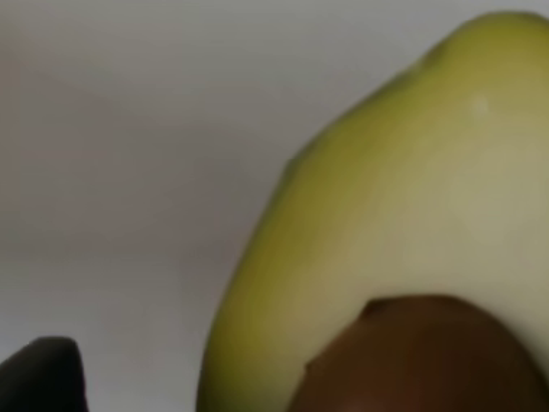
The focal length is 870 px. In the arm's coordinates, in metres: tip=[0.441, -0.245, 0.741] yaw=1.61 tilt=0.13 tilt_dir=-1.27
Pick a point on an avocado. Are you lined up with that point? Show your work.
Avocado: pixel (513, 223)
Where the gripper would land: (429, 365)
Gap right in the picture ~ 0.010 m
Gap up in the picture ~ 0.026 m
Picture right, in the arm's axes = (cos(yaw), sin(yaw)) = (cos(1.61), sin(1.61)) = (-0.039, 0.999)
Picture up, in the arm's axes = (-sin(yaw), cos(yaw)) = (-0.999, -0.039)
Move = gap right * picture right + gap up * picture up = 0.010 * (-0.039, 0.999) + 0.026 * (-0.999, -0.039) = (-0.026, 0.009) m
Target = tip + move = (0.441, -0.245) + (-0.026, 0.009) = (0.415, -0.236) m
Length of the move = sqrt((-0.026)**2 + 0.009**2) = 0.028 m
Lined up (within 0.02 m)? 0.028 >= 0.02, so no
